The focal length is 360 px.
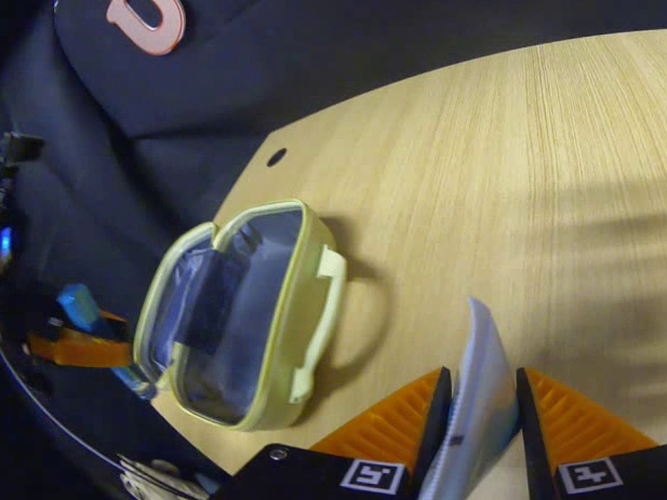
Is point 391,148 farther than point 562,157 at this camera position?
Yes

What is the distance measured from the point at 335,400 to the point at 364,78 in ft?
1.943

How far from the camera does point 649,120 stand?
22.0 cm

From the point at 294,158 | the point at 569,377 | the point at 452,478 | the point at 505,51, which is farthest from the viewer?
the point at 294,158

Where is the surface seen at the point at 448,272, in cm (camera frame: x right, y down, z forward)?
(10.5, 2.5, 30.7)

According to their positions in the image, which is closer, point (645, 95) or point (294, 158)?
point (645, 95)

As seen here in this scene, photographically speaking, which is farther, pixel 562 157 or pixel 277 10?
pixel 277 10

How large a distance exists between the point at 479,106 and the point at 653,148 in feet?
0.804

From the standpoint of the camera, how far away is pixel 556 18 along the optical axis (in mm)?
322

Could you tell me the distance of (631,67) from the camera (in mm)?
257

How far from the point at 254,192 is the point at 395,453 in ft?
2.170

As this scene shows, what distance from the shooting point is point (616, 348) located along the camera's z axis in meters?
0.173

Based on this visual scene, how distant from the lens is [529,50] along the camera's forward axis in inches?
15.57

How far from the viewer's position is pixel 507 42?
40.5cm

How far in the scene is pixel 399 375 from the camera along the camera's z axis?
0.942 feet

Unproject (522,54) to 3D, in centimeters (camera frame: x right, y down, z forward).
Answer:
(26.2, -35.2, 40.0)

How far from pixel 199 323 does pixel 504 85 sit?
56.5cm

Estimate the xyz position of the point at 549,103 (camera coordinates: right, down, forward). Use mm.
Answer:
(244, -205, 320)

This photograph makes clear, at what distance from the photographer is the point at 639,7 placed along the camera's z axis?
0.223m

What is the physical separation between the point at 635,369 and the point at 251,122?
88.3 cm

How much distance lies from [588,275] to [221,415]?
419 mm

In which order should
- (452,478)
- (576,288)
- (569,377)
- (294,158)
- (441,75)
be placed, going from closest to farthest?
(452,478) < (569,377) < (576,288) < (441,75) < (294,158)

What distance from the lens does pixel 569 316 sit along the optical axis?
0.210 metres
